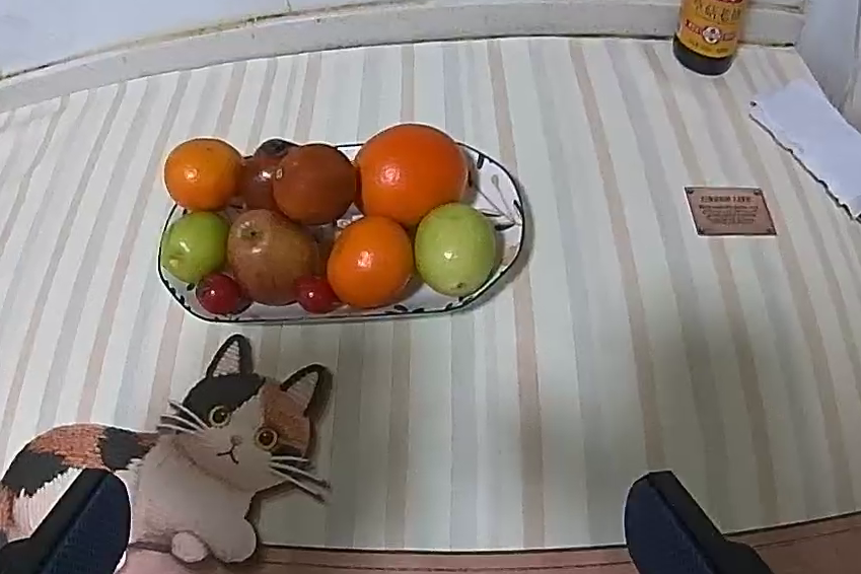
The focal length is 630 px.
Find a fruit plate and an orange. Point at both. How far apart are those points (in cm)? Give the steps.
Fruit plate: pixel (494, 194), depth ≈ 46.7 cm
Orange: pixel (410, 166), depth ≈ 41.6 cm
Difference in the image plane ≈ 6.8 cm
Depth difference = 46.7 - 41.6 = 5.1 cm
Straight-line distance = √(difference in the image plane² + depth difference²) = √(6.8² + 5.1²) = 8.5 cm
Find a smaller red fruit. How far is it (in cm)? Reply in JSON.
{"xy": [314, 294], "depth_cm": 42.1}
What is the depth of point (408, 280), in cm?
41.2
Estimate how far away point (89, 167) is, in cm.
58.3
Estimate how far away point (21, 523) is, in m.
0.403
